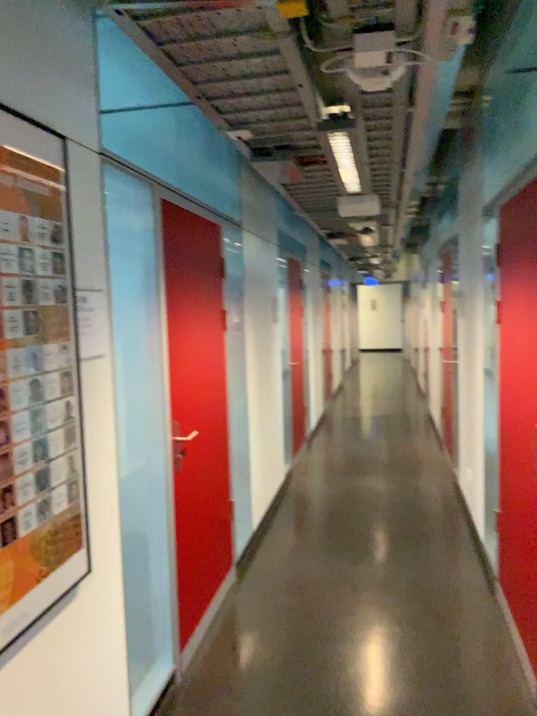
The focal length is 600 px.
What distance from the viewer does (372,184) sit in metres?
3.15

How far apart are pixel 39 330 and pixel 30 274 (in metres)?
0.15

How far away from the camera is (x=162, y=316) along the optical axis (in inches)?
99.4

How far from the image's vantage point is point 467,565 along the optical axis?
368 centimetres

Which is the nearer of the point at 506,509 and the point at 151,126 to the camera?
the point at 506,509

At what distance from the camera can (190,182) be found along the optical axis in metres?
3.82

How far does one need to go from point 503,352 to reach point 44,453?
7.02ft

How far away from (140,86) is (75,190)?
8.46ft

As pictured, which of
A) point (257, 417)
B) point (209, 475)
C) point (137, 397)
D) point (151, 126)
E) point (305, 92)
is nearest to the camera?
point (305, 92)

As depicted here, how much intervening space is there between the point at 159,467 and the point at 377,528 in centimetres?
234

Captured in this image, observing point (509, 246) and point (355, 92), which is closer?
point (355, 92)

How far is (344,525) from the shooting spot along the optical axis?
4.42 meters

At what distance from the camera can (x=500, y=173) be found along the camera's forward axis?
3.59 meters

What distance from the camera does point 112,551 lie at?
2.02m

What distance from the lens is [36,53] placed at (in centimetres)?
162

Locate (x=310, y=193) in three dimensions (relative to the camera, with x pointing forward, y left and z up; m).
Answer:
(3.75, -0.27, 0.98)

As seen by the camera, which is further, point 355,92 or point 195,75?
point 355,92

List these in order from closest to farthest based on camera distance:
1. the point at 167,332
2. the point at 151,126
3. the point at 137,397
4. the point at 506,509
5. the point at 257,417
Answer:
1. the point at 137,397
2. the point at 167,332
3. the point at 506,509
4. the point at 151,126
5. the point at 257,417

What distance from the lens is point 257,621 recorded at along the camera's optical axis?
312 centimetres

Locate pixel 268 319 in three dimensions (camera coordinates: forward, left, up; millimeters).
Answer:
(4730, -9, 247)

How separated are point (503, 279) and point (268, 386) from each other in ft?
7.48

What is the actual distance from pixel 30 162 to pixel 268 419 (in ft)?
11.2

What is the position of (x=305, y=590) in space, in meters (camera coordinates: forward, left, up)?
(3.43, -0.21, -1.37)
